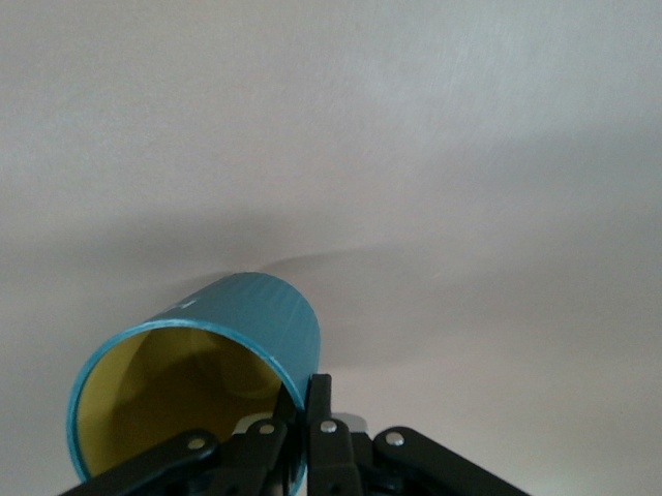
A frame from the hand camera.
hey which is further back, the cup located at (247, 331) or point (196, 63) The farther one is point (196, 63).
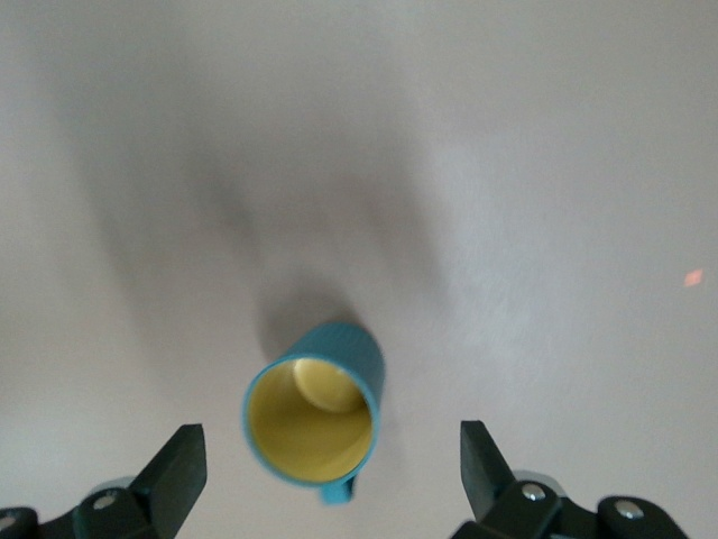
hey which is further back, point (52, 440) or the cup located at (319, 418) The farther one is point (52, 440).
